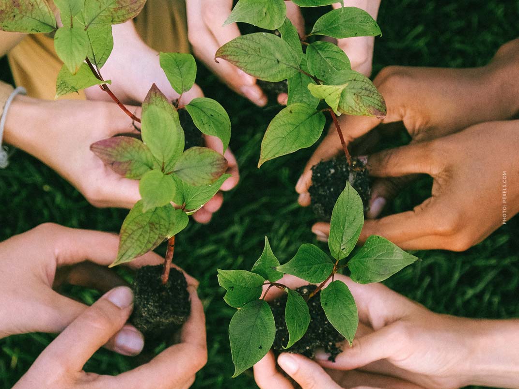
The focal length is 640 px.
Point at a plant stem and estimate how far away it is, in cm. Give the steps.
Position in the image: (111, 93)
Edges: (85, 58), (137, 122)
Span in the image = √((137 − 85)² + (122 − 58)²) = 82 px
Physical span ≈ 5.2 cm
Depth = focal length × physical span ÷ span in the image = 640 × 5.2 ÷ 82 = 40.6 cm
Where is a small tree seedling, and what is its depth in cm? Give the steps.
Position in the image: (313, 272)
Edges: (230, 343), (380, 237)
Span in the image = √((380 − 230)² + (343 − 237)²) = 184 px
Physical span ≈ 11.1 cm
Depth = focal length × physical span ÷ span in the image = 640 × 11.1 ÷ 184 = 38.6 cm
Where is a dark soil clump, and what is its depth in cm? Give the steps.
Position in the image: (159, 303)
Edges: (157, 343), (161, 265)
Span in the image = √((161 − 157)² + (343 − 265)²) = 78 px
Physical span ≈ 5.9 cm
Depth = focal length × physical span ÷ span in the image = 640 × 5.9 ÷ 78 = 48.4 cm
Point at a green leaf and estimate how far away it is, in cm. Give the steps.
Position in the image: (261, 56)
Edges: (220, 47), (298, 64)
Span in the image = √((298 − 220)² + (64 − 47)²) = 80 px
Physical span ≈ 4.8 cm
Depth = focal length × physical span ÷ span in the image = 640 × 4.8 ÷ 80 = 38.4 cm
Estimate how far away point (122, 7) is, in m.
0.360
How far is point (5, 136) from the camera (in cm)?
56.8
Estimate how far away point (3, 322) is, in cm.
49.0
